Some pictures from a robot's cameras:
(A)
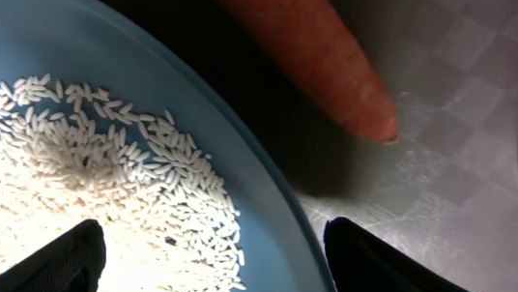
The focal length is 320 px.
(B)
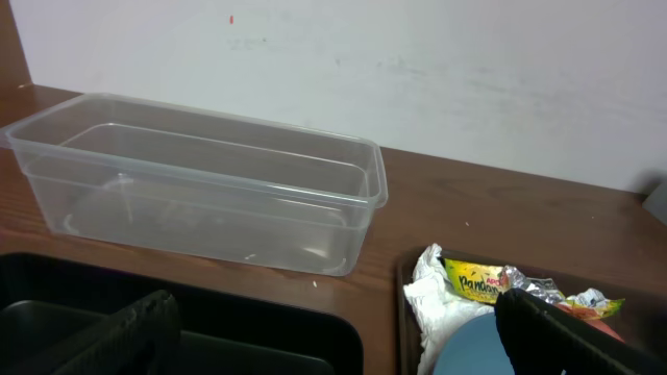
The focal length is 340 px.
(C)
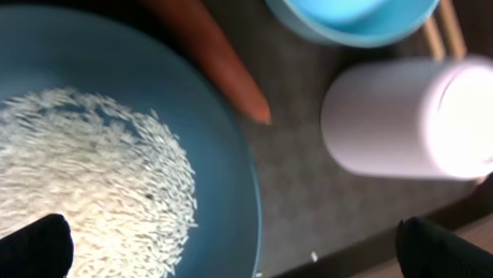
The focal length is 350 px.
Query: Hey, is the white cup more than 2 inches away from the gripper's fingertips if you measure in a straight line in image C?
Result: yes
